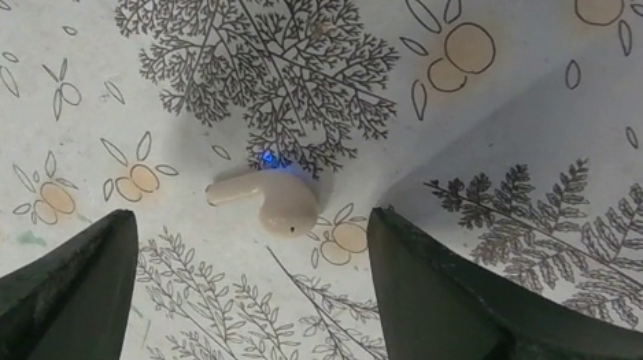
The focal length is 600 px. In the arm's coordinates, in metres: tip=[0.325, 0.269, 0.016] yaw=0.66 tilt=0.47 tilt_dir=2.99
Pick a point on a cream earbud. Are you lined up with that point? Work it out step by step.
Cream earbud: pixel (287, 215)
Spot straight below the gripper: (260, 205)
Gap right in the picture ≈ 0.007 m
Gap up in the picture ≈ -0.001 m
Picture right, in the arm's axes = (cos(yaw), sin(yaw)) = (cos(0.66), sin(0.66)) = (0.790, 0.613)
Picture up, in the arm's axes = (-sin(yaw), cos(yaw)) = (-0.613, 0.790)
Move = gap right × picture right + gap up × picture up = 0.007 × (0.790, 0.613) + (-0.001) × (-0.613, 0.790) = (0.006, 0.004) m
Goal = tip + move = (0.325, 0.269) + (0.006, 0.004) = (0.331, 0.273) m
Distance to move = √(0.006² + 0.004²) = 0.007 m
Lined up (within 0.02 m)? 0.007 < 0.02, so yes
